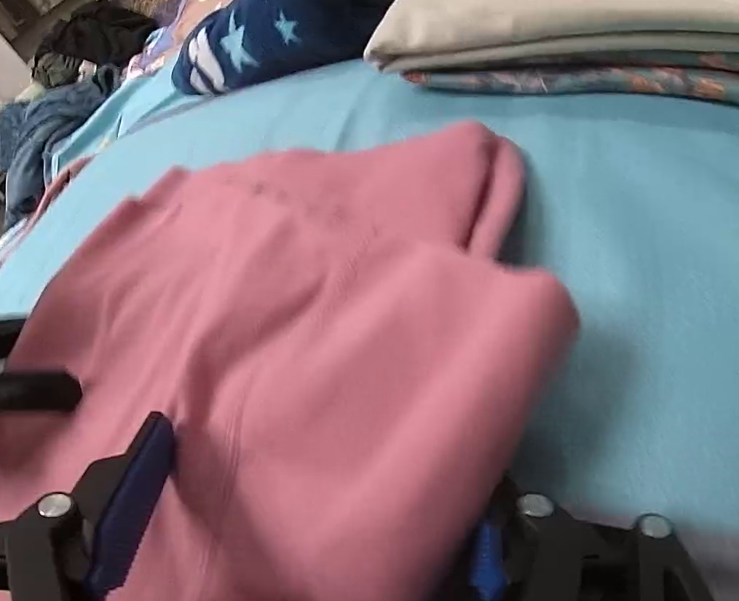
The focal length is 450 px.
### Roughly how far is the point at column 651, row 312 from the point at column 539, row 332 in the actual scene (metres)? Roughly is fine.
0.04

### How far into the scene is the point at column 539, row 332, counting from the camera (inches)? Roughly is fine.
4

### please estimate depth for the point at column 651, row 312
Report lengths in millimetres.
105

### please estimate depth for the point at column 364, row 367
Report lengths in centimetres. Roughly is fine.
11

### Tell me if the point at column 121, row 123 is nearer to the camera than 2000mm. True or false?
true

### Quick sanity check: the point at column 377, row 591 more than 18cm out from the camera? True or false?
false

